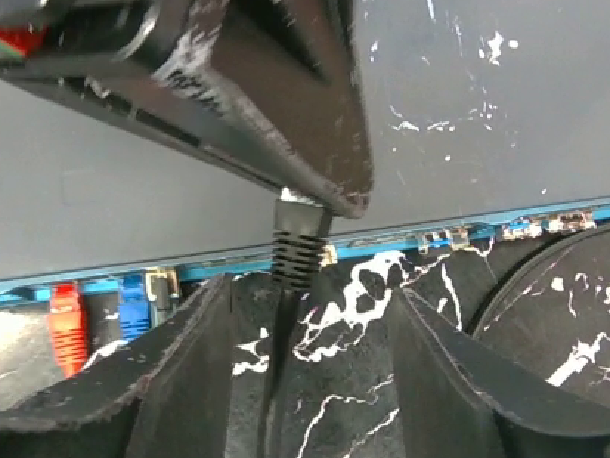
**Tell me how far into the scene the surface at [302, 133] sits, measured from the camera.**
110 millimetres

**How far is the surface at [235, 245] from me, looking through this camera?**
233 millimetres

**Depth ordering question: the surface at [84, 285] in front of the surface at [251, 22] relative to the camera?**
No

